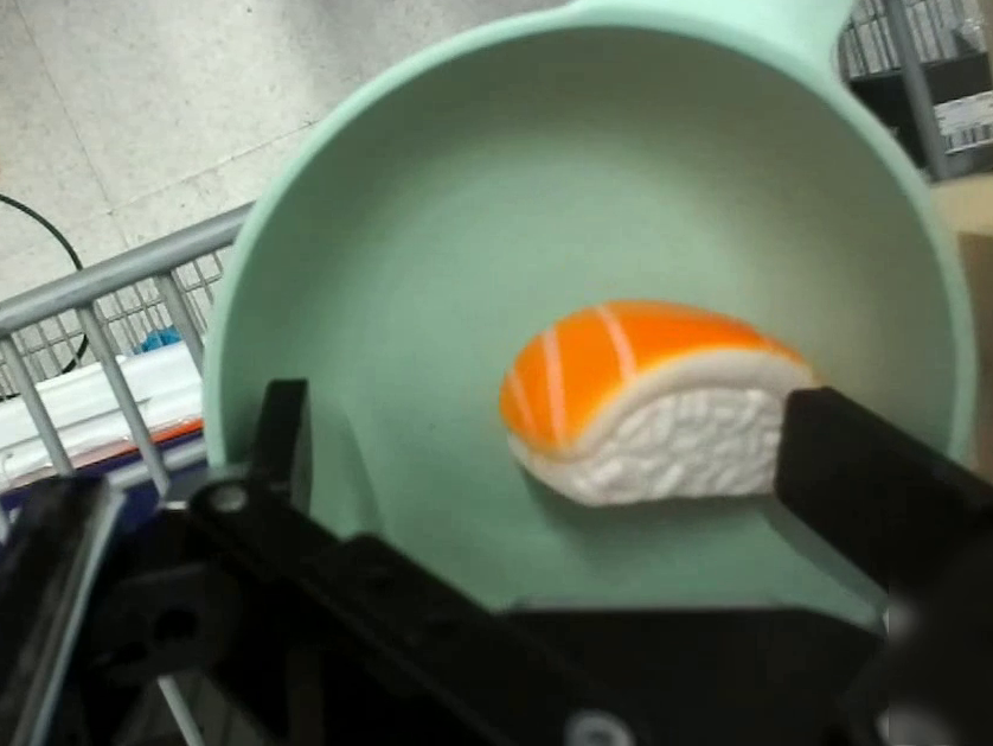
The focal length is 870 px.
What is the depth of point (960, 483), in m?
0.12
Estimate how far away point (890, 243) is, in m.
0.14
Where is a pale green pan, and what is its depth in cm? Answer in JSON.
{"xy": [623, 148], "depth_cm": 15.5}
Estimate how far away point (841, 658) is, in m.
0.09
